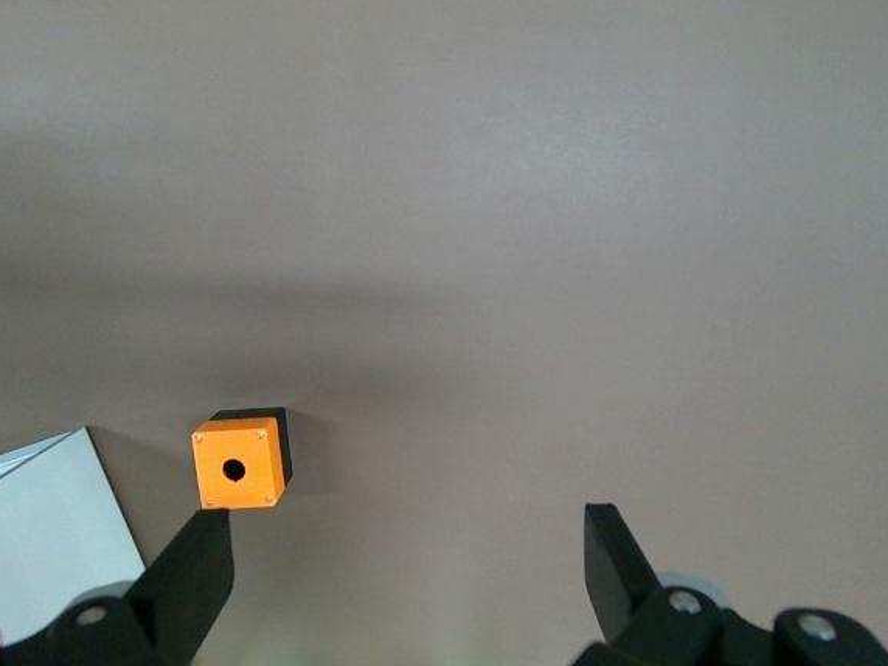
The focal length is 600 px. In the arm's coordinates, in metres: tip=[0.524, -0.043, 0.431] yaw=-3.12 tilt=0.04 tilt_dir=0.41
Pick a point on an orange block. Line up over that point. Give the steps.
Orange block: pixel (242, 455)
Going straight down, the gripper lands at: (450, 297)
Gap right in the picture ≈ -0.194 m
Gap up in the picture ≈ -0.138 m
Picture right, in the arm's axes = (cos(yaw), sin(yaw)) = (cos(-3.12), sin(-3.12)) = (-1.000, -0.022)
Picture up, in the arm's axes = (-sin(yaw), cos(yaw)) = (0.022, -1.000)
Move = gap right * picture right + gap up * picture up = -0.194 * (-1.000, -0.022) + (-0.138) * (0.022, -1.000) = (0.191, 0.142) m
Goal = tip + move = (0.524, -0.043) + (0.191, 0.142) = (0.715, 0.099) m
Distance to move = sqrt(0.191^2 + 0.142^2) = 0.238 m
Lined up already (within 0.02 m)? 0.238 >= 0.02, so no
